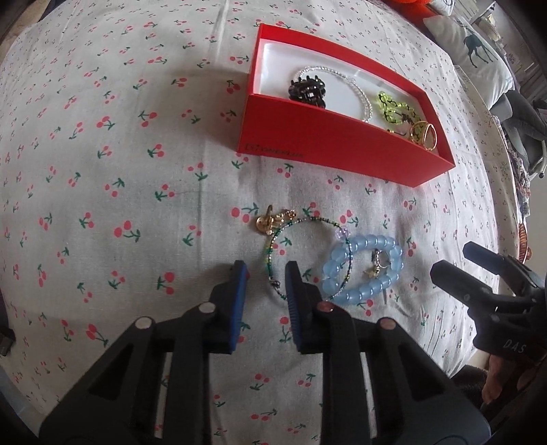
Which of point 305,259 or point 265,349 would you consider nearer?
point 265,349

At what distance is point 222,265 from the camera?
0.118 m

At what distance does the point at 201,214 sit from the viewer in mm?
122

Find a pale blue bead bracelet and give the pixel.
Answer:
(362, 270)

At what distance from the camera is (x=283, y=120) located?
0.105m

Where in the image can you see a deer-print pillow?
(475, 51)

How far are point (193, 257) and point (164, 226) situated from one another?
0.025m

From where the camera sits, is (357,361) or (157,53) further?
(157,53)

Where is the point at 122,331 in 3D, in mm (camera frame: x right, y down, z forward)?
(-87, 71, 92)

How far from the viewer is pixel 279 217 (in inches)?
5.30

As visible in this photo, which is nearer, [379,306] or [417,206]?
[379,306]

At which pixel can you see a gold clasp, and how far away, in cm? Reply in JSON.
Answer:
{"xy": [264, 224], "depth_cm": 13.1}

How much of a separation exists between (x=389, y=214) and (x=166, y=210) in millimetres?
172

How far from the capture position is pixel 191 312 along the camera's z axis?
7.2cm

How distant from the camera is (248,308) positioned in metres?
0.116

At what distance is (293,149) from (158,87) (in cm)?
11.6

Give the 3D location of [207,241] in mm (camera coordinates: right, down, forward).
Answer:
(-33, 15, 119)

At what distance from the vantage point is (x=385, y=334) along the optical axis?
0.059 metres

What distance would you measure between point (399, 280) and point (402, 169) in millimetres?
92

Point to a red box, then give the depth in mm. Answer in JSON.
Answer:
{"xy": [342, 150], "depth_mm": 129}

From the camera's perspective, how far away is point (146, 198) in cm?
11.4
